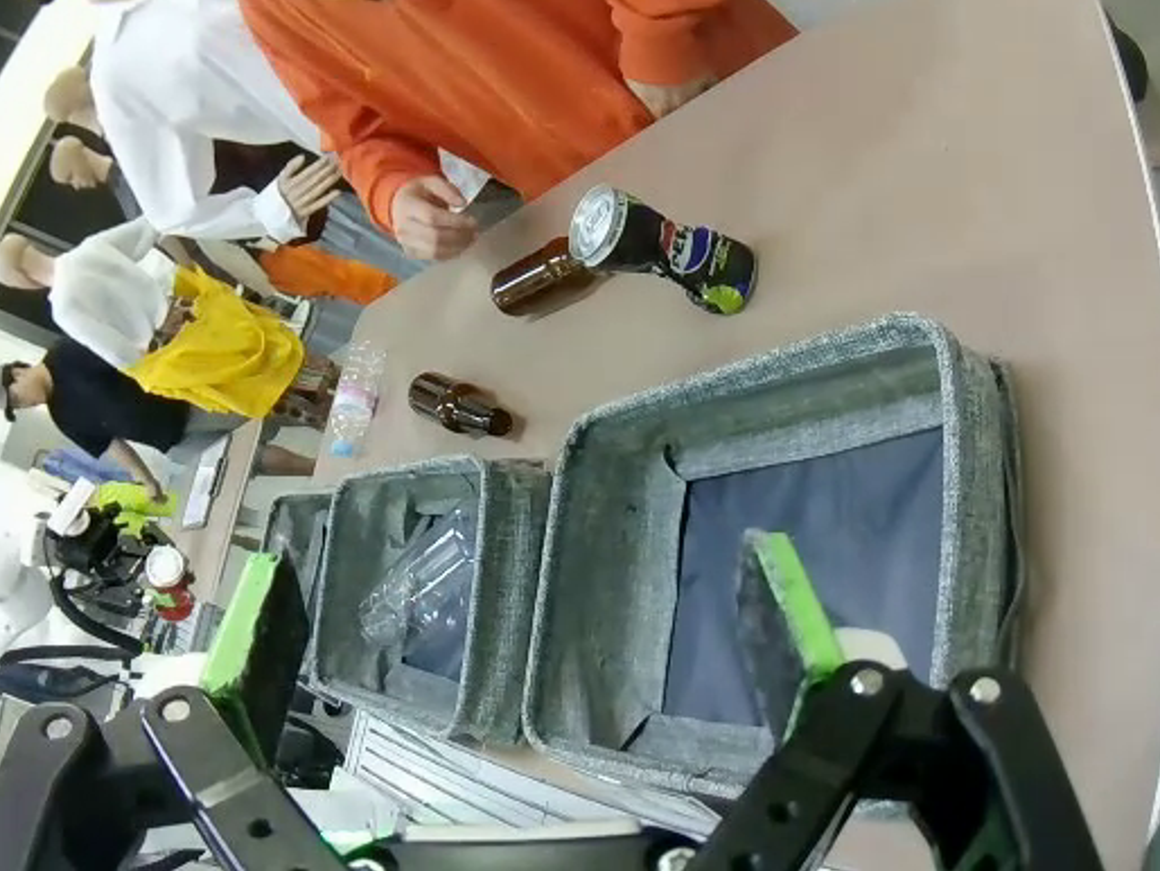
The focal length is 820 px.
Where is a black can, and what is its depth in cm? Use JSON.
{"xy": [619, 235], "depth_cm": 51.5}
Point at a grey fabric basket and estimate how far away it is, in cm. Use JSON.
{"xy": [378, 511], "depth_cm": 84.3}
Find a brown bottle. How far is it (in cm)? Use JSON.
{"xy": [463, 409], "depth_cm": 81.1}
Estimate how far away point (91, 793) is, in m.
0.084
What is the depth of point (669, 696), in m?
0.483
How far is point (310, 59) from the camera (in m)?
0.853
